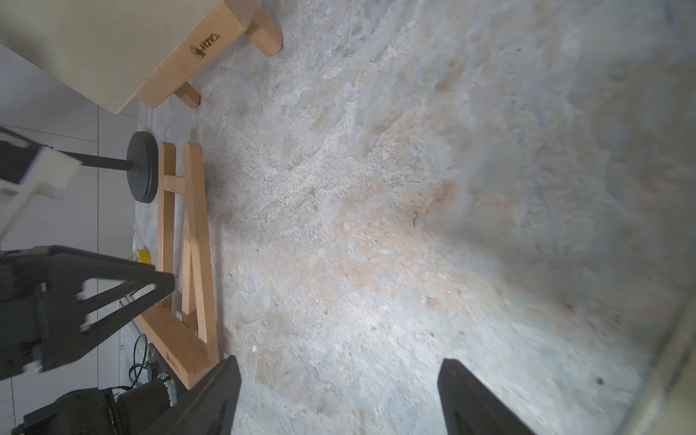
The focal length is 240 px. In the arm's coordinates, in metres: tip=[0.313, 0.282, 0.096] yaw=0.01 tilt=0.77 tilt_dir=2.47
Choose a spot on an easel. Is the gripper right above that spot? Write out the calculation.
Easel: pixel (185, 340)
Spot straight below the gripper: (417, 308)
Gap right in the image ~ -0.298 m
Gap up in the image ~ -0.091 m
Image right, in the arm's axes = (cos(yaw), sin(yaw)) = (cos(0.01), sin(0.01)) = (1.000, 0.010)
Image up, in the arm's axes = (-sin(yaw), cos(yaw)) = (-0.010, 1.000)
Move = gap right * image right + gap up * image up = -0.298 * (1.000, 0.010) + (-0.091) * (-0.010, 1.000) = (-0.297, -0.094) m
Goal = tip + move = (0.313, 0.282) + (-0.297, -0.094) = (0.016, 0.188) m
Distance to move = sqrt((-0.297)**2 + (-0.094)**2) = 0.312 m
Lined up (within 0.02 m)? 0.312 >= 0.02, so no
